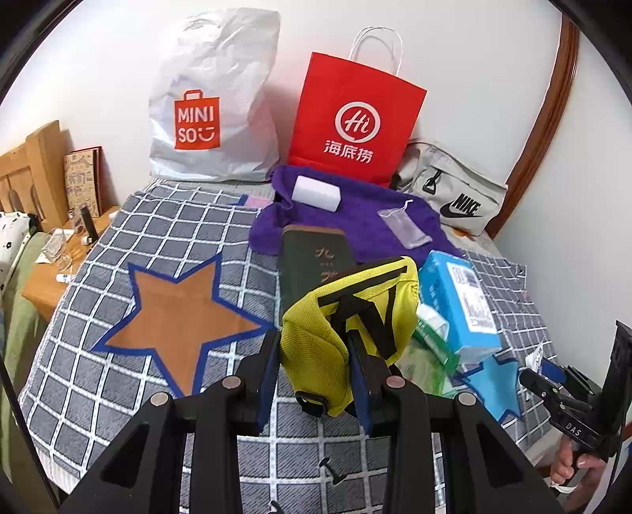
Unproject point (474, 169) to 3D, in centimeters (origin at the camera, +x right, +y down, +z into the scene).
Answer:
(41.1, -26.7, 46.9)

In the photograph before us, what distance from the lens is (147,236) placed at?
0.290 metres

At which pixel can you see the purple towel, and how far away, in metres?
(355, 222), 0.421 metres

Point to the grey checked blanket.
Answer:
[119, 316]

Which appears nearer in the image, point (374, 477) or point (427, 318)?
point (374, 477)

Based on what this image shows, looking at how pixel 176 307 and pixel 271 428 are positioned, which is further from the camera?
pixel 176 307

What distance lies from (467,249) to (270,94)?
575 mm

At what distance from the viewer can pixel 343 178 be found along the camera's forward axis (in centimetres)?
46.1

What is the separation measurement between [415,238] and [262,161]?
32.3cm

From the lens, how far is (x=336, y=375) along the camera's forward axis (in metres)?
0.108

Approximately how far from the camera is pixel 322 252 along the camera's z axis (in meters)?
0.257

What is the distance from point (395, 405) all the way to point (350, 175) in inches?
18.84

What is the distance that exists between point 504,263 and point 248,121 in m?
0.681

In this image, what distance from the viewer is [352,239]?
38.2cm

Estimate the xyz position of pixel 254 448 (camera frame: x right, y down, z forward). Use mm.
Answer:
(-49, 149, 165)

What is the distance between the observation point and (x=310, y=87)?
1.109 ft

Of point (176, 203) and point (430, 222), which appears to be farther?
point (430, 222)

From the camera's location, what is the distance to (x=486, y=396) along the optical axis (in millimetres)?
242

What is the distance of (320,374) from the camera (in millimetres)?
109

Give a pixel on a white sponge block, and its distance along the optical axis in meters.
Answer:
[318, 192], 0.397 meters
